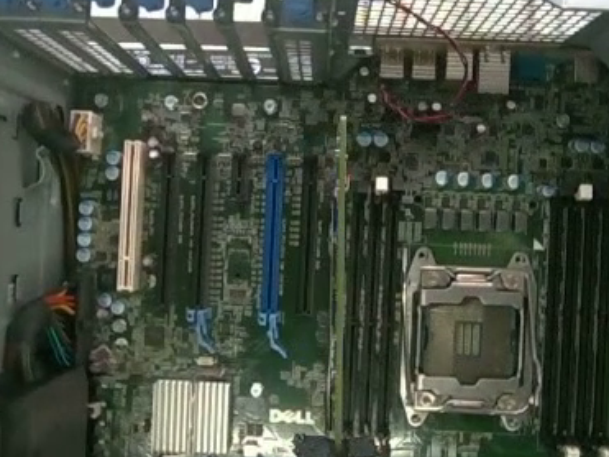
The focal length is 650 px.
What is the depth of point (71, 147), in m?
0.33
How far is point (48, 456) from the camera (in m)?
0.30
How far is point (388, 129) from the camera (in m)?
0.38
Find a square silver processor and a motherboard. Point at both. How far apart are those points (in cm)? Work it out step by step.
Square silver processor: at (471, 355), depth ≈ 37.0 cm
Motherboard: at (380, 253), depth ≈ 37.4 cm
Gap in the image plane ≈ 7.8 cm
Depth gap = 37.4 − 37.0 = 0.4 cm
Distance = √(gap in the image plane² + depth gap²) = √(7.8² + 0.4²) = 7.8 cm
